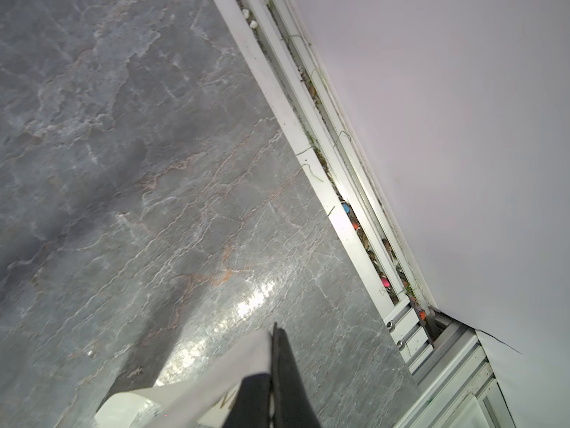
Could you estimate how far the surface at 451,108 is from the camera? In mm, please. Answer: 172 millimetres
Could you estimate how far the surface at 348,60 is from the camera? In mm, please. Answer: 215 millimetres
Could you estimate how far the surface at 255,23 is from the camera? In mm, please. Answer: 189 millimetres
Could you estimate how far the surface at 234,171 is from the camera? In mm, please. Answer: 179 millimetres
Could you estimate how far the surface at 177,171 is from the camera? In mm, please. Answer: 164 millimetres
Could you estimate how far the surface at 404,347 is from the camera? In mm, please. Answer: 294 millimetres
